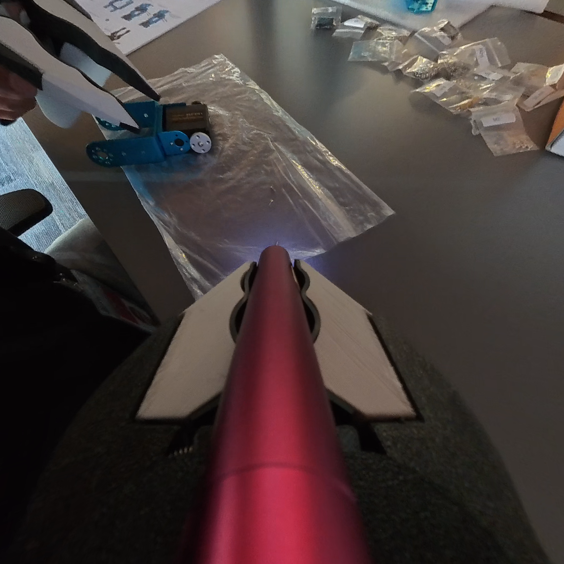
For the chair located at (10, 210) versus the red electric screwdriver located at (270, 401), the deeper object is the chair.
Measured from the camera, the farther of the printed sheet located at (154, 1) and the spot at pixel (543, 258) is the printed sheet located at (154, 1).
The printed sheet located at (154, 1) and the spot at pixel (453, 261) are 56.8 centimetres apart.
